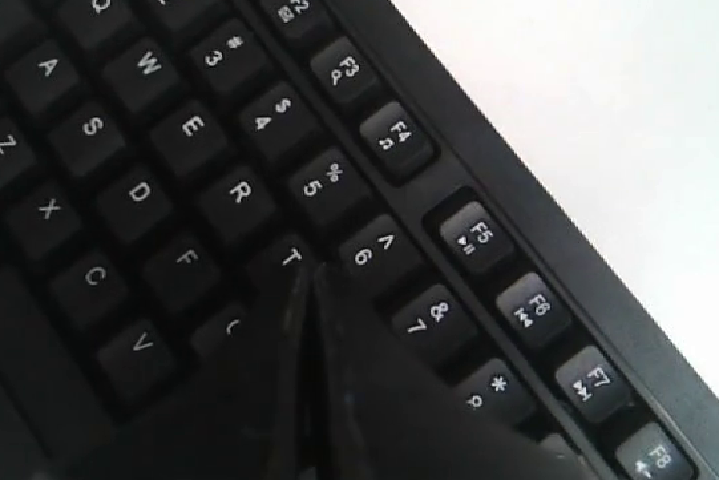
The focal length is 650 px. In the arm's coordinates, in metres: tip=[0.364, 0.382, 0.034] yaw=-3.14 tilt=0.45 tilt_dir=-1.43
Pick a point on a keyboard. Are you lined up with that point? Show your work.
Keyboard: pixel (144, 125)
Going straight down, the gripper lands at: (312, 326)
Error right in the picture ≈ -0.040 m
Error up in the picture ≈ 0.044 m
Picture right, in the arm's axes = (cos(yaw), sin(yaw)) = (cos(-3.14), sin(-3.14)) = (-1.000, -0.002)
Picture up, in the arm's axes = (-sin(yaw), cos(yaw)) = (0.002, -1.000)
Move = error right × picture right + error up × picture up = -0.040 × (-1.000, -0.002) + 0.044 × (0.002, -1.000) = (0.040, -0.044) m
Goal = tip + move = (0.364, 0.382) + (0.040, -0.044) = (0.404, 0.338) m
Length of the move = √(0.040² + (-0.044)²) = 0.059 m
Lined up (within 0.02 m)? 0.059 ≥ 0.02, so no
